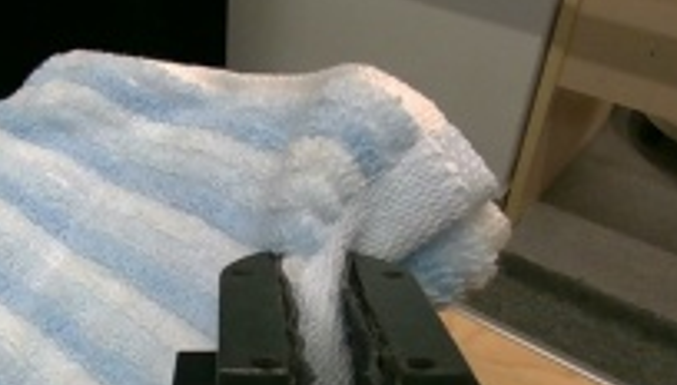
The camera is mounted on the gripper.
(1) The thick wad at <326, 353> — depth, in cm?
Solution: It's about 9.5 centimeters away.
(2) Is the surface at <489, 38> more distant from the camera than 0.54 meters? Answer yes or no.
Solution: Yes
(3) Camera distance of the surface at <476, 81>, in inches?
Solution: Estimated at 55.0 inches.
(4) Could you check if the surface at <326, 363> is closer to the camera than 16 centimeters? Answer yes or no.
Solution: Yes
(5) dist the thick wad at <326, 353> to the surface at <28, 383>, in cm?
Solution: They're about 6.0 centimeters apart.
